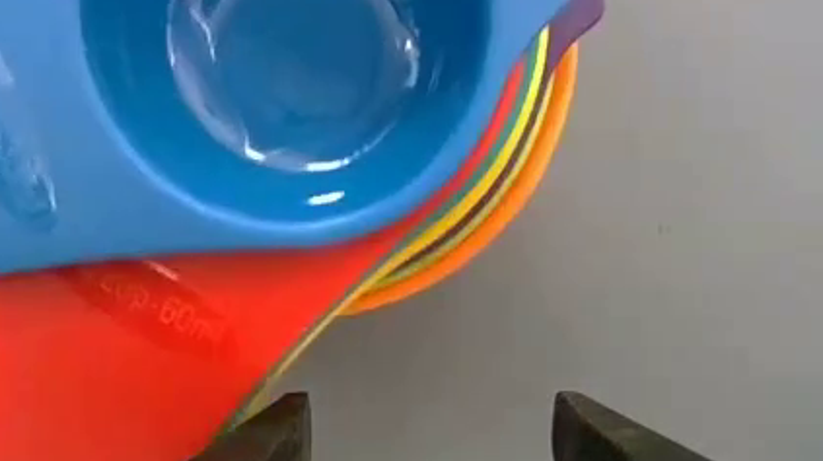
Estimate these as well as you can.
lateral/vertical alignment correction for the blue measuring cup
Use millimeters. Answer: 52 millimeters left, then 52 millimeters up
